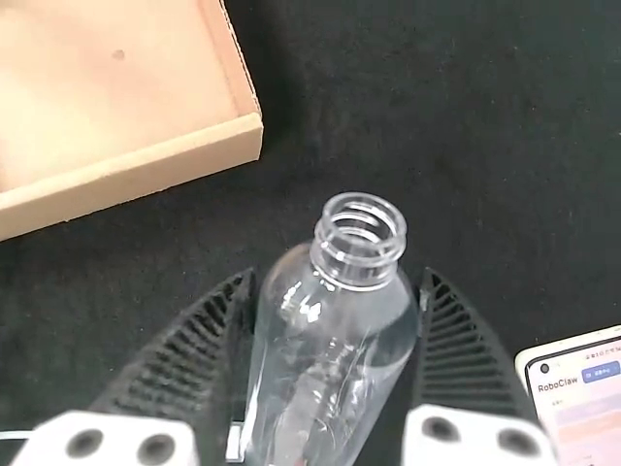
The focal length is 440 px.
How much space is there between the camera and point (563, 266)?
0.824ft

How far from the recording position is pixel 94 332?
21.7cm

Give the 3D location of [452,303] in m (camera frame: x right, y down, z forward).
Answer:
(0.039, 0.020, 0.116)

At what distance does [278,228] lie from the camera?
23.4cm

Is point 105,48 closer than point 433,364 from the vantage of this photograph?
No

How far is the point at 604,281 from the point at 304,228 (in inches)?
6.88

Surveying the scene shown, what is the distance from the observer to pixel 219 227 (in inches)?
9.06

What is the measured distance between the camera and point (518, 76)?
258mm

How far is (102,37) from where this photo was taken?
0.235 m

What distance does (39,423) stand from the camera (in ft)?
0.687

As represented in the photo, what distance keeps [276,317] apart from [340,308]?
0.018 meters

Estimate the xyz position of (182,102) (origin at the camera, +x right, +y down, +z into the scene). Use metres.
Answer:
(-0.065, -0.067, 0.235)

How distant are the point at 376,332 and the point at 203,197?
142mm

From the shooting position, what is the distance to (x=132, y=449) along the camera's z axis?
73 mm

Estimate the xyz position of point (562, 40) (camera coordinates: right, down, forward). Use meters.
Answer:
(0.154, -0.112, 0.263)

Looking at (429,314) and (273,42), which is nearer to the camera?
(429,314)

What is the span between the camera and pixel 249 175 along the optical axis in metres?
0.235

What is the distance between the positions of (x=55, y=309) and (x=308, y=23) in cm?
20.0

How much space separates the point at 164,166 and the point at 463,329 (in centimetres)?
14.3

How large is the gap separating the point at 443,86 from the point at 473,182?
0.187ft

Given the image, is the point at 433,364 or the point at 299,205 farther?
the point at 299,205
